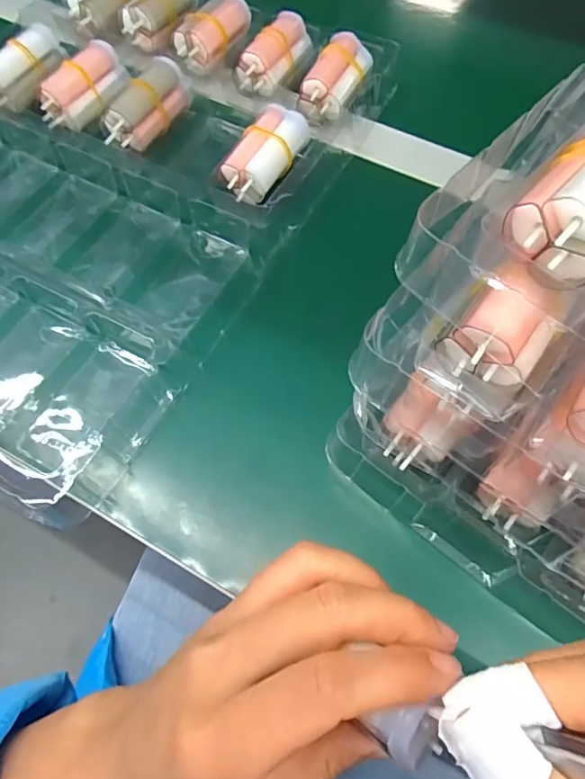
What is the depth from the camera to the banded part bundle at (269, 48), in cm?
37.7
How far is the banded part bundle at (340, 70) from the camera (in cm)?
36.1
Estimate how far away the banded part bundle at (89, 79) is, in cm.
35.9
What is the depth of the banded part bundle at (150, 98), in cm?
35.3
